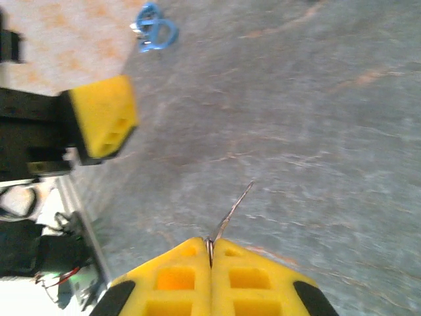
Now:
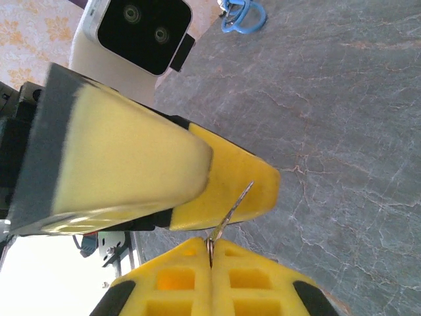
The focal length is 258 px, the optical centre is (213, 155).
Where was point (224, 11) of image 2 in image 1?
[140, 33]
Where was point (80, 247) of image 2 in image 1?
[56, 301]
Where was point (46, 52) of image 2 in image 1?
out of view
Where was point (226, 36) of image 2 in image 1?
[147, 55]
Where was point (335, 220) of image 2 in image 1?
[268, 189]
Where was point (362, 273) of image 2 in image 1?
[298, 226]
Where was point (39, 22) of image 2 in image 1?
out of view
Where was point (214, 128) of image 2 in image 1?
[155, 143]
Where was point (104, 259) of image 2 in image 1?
[81, 303]
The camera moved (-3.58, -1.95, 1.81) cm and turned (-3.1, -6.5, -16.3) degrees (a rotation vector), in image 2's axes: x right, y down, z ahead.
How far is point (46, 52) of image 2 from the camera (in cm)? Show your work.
Same point in image 1: out of view, so can't triangulate
Depth ≈ 56.4 cm
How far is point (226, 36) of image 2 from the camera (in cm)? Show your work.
Same point in image 1: (147, 55)
Lens distortion: small
Without the rotation = (147, 55) rotated by (3.1, 6.5, 16.3) degrees = (208, 30)
Disparity in x = 208 - 226 = -18 px
Pixels from centre = 208 - 213 = -5 px
Depth = (focal length * move right - pixels from centre * move ahead) / disparity = (258 * (-3.58) - (-5) * 1.81) / (-18) = (-923.64 - (-9.05)) / (-18) = -914.59 / (-18) = 50.8 cm
